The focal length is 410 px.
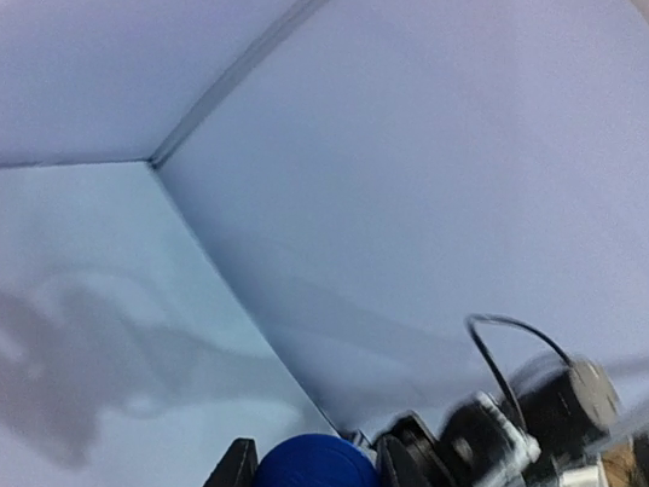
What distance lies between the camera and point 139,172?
0.759m

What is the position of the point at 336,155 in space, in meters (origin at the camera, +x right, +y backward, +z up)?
(0.022, -0.729, 0.159)

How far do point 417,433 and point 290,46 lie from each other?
2.304 ft

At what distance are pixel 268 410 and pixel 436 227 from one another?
427mm

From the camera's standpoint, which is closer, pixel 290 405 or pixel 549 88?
pixel 549 88

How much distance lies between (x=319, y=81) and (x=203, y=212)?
0.357 m

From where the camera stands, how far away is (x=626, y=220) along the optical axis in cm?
58.0

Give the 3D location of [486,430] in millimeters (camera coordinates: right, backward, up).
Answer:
(75, -167, -86)

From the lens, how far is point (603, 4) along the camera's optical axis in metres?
0.527

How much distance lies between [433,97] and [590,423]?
0.583 meters

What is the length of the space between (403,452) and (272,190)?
2.362 feet

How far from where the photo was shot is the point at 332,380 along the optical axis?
0.799 meters

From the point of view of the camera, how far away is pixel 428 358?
2.396 ft

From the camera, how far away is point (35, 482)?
0.300m

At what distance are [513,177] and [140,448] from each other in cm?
68.8

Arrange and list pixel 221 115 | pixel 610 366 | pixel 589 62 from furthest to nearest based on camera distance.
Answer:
1. pixel 221 115
2. pixel 610 366
3. pixel 589 62

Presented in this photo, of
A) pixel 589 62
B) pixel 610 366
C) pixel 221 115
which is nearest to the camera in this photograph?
pixel 589 62

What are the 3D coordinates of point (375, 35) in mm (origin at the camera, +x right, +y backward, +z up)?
(92, -671, 372)

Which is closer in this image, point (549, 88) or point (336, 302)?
point (549, 88)

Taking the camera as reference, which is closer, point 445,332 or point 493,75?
point 493,75

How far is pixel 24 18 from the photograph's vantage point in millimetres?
331

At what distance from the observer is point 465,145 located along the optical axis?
2.151 ft

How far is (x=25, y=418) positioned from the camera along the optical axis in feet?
1.103
